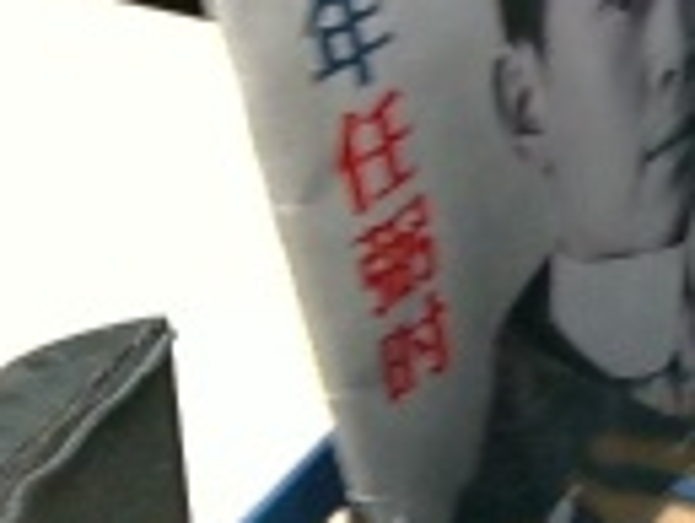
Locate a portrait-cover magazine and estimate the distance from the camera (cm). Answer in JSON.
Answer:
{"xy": [514, 110], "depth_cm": 22.1}

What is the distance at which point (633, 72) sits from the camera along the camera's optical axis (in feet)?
0.830

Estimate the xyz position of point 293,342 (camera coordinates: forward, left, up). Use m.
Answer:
(0.391, 0.016, -0.026)

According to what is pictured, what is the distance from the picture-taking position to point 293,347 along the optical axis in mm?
389

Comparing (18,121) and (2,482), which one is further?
(18,121)

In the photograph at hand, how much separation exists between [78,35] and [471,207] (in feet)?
1.447

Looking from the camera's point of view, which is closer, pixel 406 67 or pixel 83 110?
pixel 406 67

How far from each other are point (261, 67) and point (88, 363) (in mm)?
92

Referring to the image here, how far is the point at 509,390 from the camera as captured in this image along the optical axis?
0.778 feet

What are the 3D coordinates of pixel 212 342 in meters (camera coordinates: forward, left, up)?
(0.396, 0.042, -0.027)

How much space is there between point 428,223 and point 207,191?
280mm

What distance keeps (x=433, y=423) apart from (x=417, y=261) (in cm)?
3.3

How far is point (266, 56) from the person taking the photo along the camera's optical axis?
0.174 metres

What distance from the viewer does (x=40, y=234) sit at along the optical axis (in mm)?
465

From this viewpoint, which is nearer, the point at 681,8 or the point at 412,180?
the point at 412,180

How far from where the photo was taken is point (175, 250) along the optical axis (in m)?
0.446

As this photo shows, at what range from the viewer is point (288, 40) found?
17.5cm

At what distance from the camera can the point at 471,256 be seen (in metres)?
0.218
